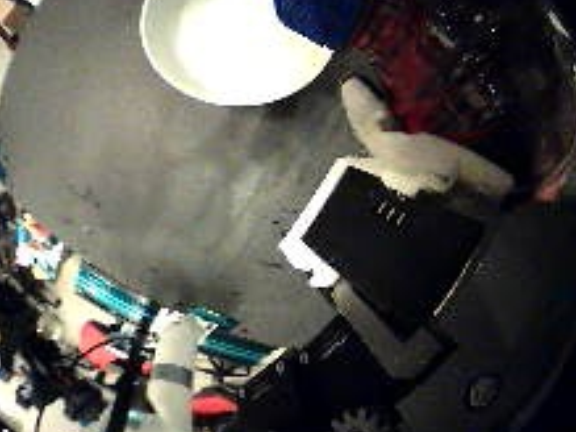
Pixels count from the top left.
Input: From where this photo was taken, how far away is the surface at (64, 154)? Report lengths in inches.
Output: ~6.6 inches
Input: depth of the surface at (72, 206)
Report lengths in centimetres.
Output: ~19.9 centimetres
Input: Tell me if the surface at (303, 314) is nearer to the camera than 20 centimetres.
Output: No
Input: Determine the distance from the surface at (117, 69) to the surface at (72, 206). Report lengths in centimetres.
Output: ~22.6 centimetres
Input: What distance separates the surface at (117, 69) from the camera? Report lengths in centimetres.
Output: ~15.1 centimetres
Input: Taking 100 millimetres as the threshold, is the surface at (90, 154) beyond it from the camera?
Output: Yes
